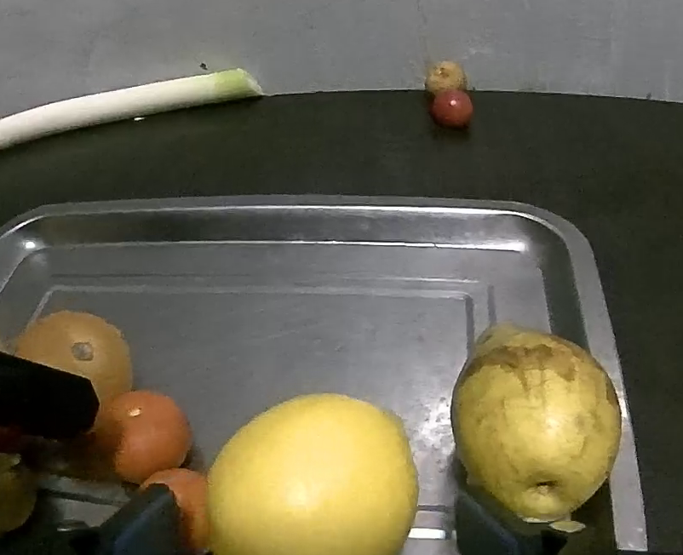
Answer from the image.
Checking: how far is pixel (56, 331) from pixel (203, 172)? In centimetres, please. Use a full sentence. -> The actual distance between pixel (56, 331) and pixel (203, 172) is close to 17.1 centimetres.
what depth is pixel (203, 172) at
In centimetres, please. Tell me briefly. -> The scene depth at pixel (203, 172) is 35.9 centimetres.
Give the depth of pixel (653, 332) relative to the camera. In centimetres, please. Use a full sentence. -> Relative to the camera, pixel (653, 332) sits at a depth of 23.9 centimetres.
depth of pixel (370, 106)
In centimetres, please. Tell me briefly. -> The camera is separated from pixel (370, 106) by 40.2 centimetres.
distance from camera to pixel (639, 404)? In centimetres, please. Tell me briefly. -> Pixel (639, 404) lies at roughly 21.4 centimetres from the camera.
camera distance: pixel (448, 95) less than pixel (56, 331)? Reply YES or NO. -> NO
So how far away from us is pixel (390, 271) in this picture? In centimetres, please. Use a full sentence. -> The estimated depth of pixel (390, 271) from the camera is 27.7 centimetres.
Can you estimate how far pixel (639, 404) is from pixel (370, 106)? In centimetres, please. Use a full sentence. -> The segment joining pixel (370, 106) and pixel (639, 404) has a length of 26.2 centimetres.
